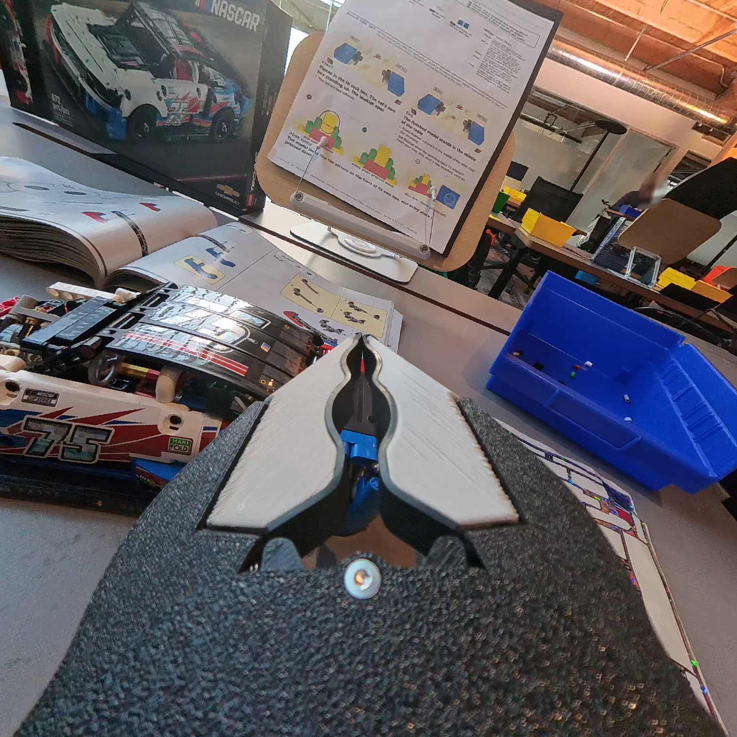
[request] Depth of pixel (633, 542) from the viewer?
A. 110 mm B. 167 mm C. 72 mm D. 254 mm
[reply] D
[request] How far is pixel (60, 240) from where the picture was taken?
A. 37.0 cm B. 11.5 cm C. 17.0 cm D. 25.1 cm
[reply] D
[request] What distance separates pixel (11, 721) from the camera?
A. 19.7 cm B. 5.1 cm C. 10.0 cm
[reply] C
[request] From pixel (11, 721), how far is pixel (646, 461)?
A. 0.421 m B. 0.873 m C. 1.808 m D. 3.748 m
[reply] A
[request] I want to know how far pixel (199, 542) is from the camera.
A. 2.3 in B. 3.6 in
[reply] A
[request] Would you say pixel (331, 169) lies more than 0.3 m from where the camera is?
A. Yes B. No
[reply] A
